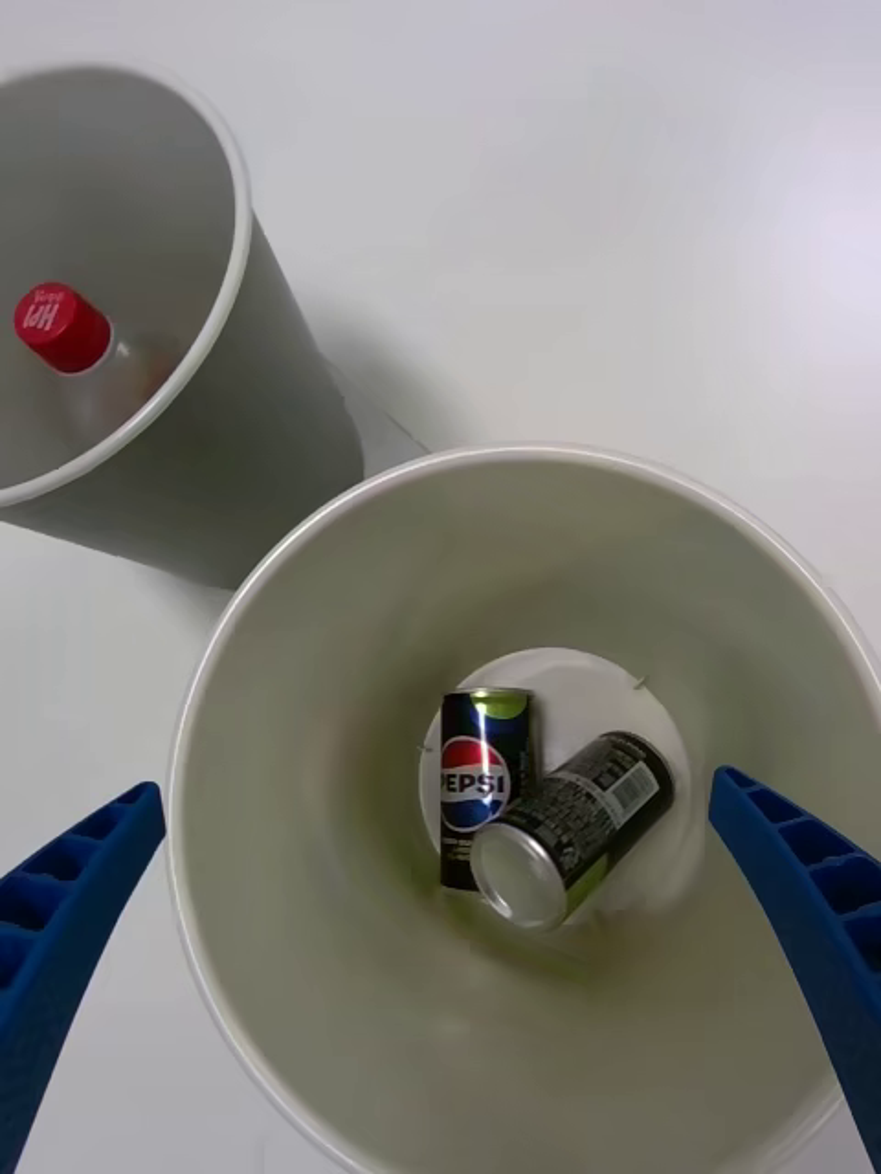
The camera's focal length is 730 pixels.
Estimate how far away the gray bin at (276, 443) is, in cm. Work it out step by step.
Actual size ≈ 23.9 cm
Opposite edges: (182, 96), (182, 578)
Apparent size = 578 - 96 = 482 px
Distance from the camera = focal length × actual size / apparent size = 730 × 23.9 / 482 = 36.2 cm
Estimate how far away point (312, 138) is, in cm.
55.0
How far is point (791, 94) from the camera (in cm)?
47.4
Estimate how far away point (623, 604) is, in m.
0.313
